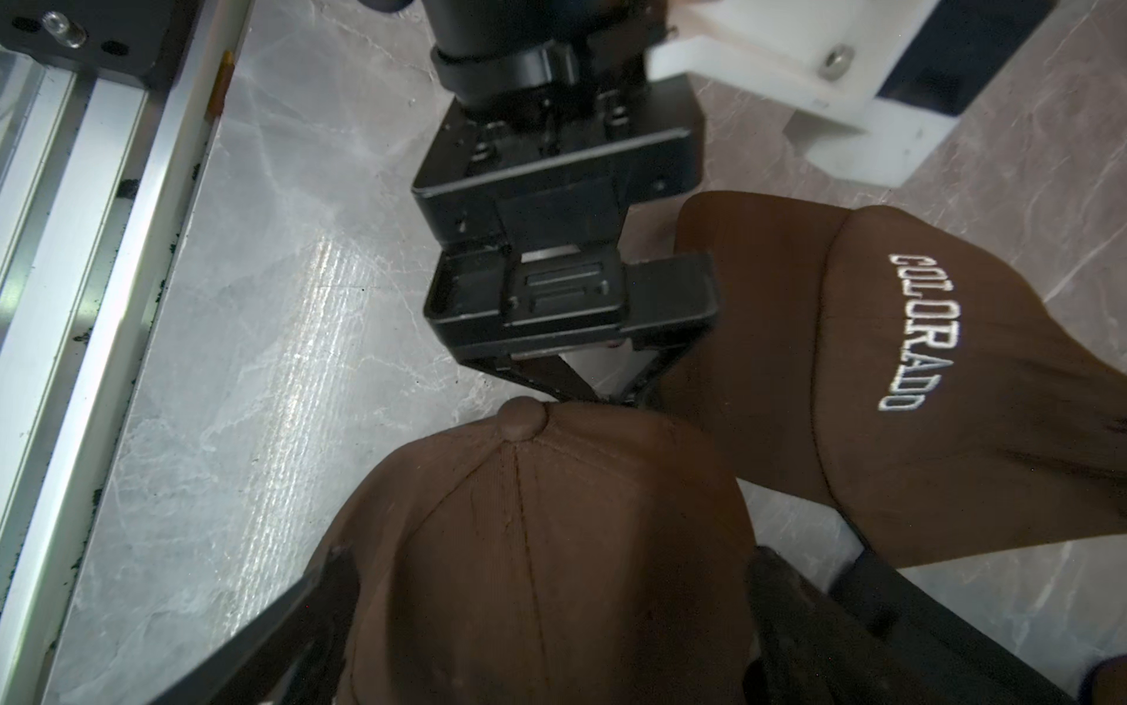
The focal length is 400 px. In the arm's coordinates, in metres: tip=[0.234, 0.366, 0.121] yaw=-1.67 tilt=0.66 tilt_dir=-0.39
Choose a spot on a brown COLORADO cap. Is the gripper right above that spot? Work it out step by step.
Brown COLORADO cap: pixel (890, 388)
Where the gripper would land: (535, 537)
Error right in the picture ≈ 0.167 m
Error up in the picture ≈ 0.047 m
Picture right, in the arm's axes = (cos(yaw), sin(yaw)) = (cos(-1.67), sin(-1.67)) = (-0.099, -0.995)
Picture up, in the arm's axes = (-sin(yaw), cos(yaw)) = (0.995, -0.099)
Move = error right * picture right + error up * picture up = 0.167 * (-0.099, -0.995) + 0.047 * (0.995, -0.099) = (0.030, -0.171) m
Target = tip + move = (0.234, 0.366) + (0.030, -0.171) = (0.264, 0.195) m
Length of the move = sqrt(0.030^2 + (-0.171)^2) = 0.174 m
Lined up (within 0.02 m)? 0.174 >= 0.02, so no
